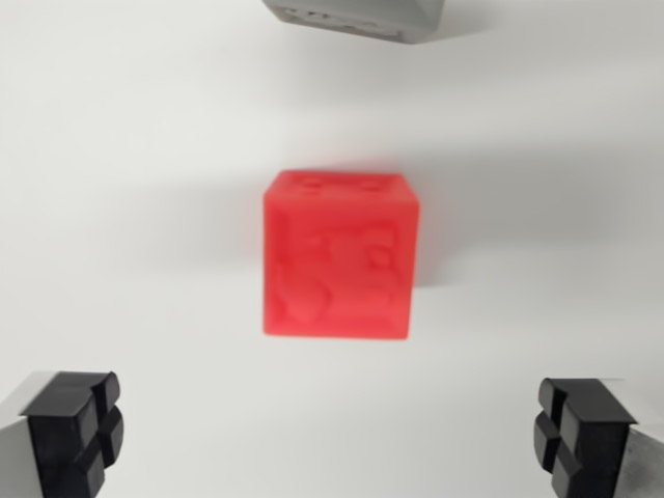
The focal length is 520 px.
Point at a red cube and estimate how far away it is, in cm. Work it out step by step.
Position in the image: (339, 228)
Opposite edges: (265, 252), (414, 257)
Apparent size = √((414 − 265)² + (257 − 252)²) = 149 px
Real size ≈ 5.3 cm
Distance = focal length × real size / apparent size = 520 × 5.3 / 149 = 18.5 cm
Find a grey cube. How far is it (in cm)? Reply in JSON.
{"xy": [407, 21], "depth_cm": 16.4}
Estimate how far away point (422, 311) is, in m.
0.250
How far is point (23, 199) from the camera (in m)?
0.235
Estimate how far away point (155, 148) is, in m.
0.228
